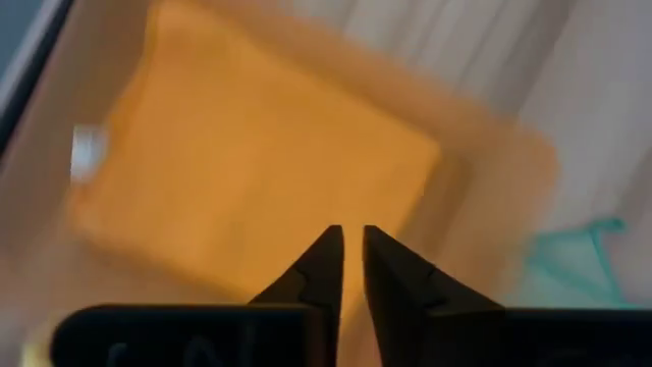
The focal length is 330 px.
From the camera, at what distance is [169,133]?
7.88 inches

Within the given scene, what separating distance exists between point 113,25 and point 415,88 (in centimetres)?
19.1

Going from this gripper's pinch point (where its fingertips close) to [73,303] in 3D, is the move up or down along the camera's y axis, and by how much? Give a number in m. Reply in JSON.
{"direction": "down", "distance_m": 0.052}

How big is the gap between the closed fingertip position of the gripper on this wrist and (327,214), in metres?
0.105

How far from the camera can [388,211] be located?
0.726 feet

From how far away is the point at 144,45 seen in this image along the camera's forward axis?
0.197m

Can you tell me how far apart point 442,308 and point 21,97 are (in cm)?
25.1

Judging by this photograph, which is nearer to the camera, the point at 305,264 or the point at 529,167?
the point at 305,264

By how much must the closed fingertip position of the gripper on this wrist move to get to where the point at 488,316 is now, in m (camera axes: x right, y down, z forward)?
(0.010, -0.003, -0.069)

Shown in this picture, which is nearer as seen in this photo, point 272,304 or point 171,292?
point 272,304

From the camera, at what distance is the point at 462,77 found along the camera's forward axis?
0.225 m

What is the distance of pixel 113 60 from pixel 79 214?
0.311ft

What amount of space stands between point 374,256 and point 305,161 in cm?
12.9

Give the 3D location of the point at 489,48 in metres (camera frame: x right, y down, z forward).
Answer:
(0.111, -0.096, 0.226)

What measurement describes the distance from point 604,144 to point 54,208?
0.374 m

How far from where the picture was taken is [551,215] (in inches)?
9.43

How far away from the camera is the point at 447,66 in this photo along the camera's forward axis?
0.731 feet

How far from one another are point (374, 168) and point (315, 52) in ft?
0.275

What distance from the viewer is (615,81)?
0.240 metres

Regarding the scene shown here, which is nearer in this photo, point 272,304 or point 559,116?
point 272,304

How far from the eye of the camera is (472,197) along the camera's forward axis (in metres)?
0.231

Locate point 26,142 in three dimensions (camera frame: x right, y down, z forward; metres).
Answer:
(-0.178, -0.026, 0.192)

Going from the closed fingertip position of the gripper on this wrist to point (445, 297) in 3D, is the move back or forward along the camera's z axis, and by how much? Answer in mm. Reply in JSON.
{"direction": "back", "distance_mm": 48}

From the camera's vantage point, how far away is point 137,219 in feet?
0.657

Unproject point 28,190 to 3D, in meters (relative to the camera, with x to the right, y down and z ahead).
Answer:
(-0.178, 0.002, 0.193)
